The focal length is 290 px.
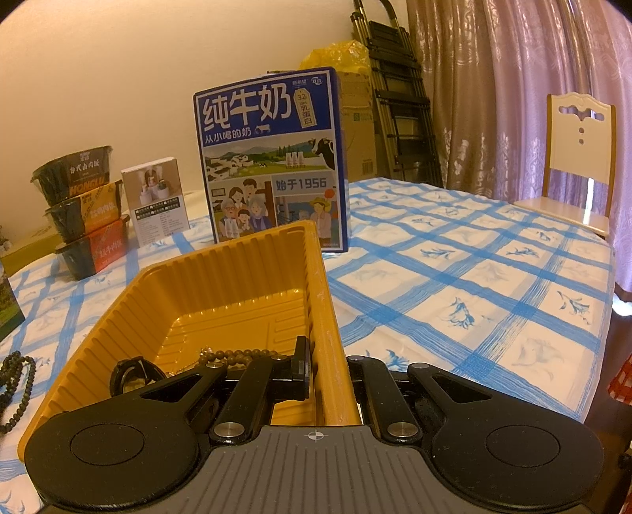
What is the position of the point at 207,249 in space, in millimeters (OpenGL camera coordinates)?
(-104, 23, -271)

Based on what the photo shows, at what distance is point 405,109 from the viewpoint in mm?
1475

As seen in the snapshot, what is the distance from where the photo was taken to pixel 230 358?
194 millimetres

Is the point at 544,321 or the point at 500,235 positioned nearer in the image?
the point at 544,321

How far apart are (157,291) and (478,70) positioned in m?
1.772

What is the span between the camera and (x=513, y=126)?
1119mm

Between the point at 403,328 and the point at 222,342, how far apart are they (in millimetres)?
162

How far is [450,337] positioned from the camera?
0.240m

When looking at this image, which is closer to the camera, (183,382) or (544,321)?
(183,382)

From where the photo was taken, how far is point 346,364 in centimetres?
9.8

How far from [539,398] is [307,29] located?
66.16 inches

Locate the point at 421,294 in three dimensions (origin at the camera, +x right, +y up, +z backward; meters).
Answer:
(0.116, -0.023, -0.312)

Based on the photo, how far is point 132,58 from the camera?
31.34 inches

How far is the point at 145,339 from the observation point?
226 mm

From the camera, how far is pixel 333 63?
1.054 meters

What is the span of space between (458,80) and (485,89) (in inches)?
6.74

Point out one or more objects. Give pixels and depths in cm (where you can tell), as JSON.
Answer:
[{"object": "watch", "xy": [132, 376], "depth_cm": 17.1}, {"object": "yellow tray", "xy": [237, 277], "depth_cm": 27.4}, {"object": "milk carton", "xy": [273, 158], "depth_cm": 40.1}, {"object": "stacked bowls", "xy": [85, 214], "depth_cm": 44.9}, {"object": "lighter bead string", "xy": [237, 353]}]

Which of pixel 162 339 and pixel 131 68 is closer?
pixel 162 339
